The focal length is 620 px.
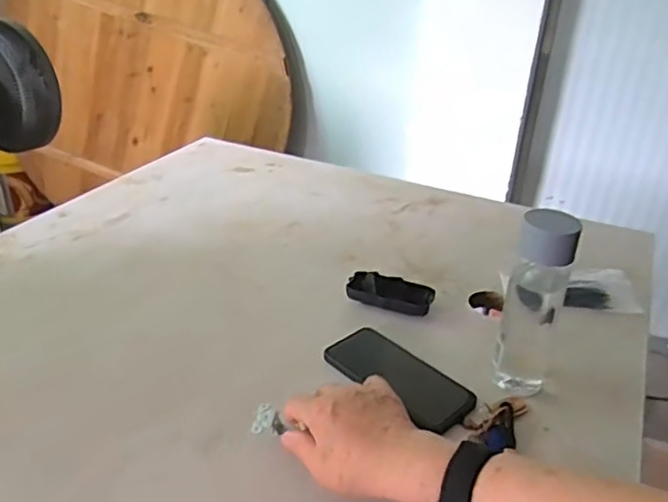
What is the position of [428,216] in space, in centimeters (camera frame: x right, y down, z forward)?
(16.4, -5.9, 107.2)

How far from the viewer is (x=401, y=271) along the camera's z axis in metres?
0.909

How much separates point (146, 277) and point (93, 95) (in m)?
1.806

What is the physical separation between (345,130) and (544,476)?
1872mm

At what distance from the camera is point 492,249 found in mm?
969

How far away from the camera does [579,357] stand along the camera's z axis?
0.683 metres

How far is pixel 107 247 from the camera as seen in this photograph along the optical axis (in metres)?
0.918

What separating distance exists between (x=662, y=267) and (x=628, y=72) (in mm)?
664

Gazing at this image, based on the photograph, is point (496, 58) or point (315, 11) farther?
point (315, 11)

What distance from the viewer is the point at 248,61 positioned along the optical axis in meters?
2.150

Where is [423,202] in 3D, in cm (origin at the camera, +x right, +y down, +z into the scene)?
(16.4, -8.8, 112.9)

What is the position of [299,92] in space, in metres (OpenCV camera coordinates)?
(-0.124, -0.564, 2.191)

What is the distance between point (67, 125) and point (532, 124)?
1.733 m

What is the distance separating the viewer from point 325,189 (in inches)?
45.35

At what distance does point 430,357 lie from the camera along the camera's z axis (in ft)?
2.365

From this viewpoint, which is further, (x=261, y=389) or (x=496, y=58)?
(x=496, y=58)

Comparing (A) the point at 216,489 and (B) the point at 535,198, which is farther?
(B) the point at 535,198

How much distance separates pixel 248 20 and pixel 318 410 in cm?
180.5

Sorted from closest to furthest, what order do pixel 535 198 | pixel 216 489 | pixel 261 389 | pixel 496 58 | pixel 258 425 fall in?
pixel 216 489 → pixel 258 425 → pixel 261 389 → pixel 496 58 → pixel 535 198

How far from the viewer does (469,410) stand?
0.649m

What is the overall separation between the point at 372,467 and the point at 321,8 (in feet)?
6.133

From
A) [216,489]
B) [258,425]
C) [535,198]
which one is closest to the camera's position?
[216,489]

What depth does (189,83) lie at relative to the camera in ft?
7.431
